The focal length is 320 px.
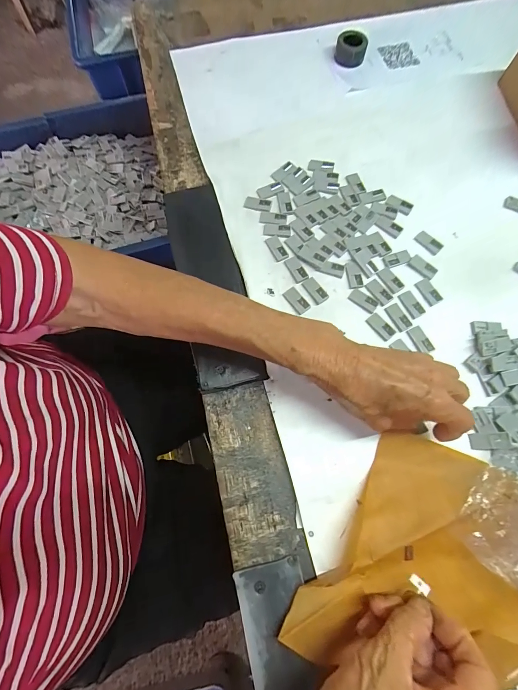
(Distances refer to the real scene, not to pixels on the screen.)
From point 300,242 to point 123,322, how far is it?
0.193 metres

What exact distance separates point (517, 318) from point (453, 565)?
230mm

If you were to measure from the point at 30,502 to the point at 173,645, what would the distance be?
882 millimetres

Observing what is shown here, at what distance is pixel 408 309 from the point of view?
0.311 meters

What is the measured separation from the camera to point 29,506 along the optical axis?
20.4 centimetres

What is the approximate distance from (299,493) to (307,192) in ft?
0.995

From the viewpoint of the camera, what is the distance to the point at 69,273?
0.704 ft

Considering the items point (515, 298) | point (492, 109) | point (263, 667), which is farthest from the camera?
point (492, 109)

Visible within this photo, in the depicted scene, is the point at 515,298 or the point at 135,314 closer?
the point at 135,314

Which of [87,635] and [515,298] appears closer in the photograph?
[87,635]

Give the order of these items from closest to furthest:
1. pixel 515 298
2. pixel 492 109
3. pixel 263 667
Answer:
pixel 263 667, pixel 515 298, pixel 492 109

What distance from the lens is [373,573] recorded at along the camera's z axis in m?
0.245

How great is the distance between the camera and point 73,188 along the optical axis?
52.2 cm

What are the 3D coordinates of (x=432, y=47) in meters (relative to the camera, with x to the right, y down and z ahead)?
(0.227, -0.390, 0.417)

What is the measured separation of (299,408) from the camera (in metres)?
0.279

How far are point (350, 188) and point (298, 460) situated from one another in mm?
291

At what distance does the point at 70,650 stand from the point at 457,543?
0.959ft

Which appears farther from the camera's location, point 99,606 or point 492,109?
point 492,109

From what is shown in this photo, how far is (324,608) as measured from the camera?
0.759 ft

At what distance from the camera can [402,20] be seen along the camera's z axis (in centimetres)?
44.0

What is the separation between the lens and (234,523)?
257mm

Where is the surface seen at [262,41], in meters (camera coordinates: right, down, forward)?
(0.005, -0.425, 0.445)

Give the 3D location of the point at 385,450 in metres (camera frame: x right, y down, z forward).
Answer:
(0.106, 0.088, 0.266)
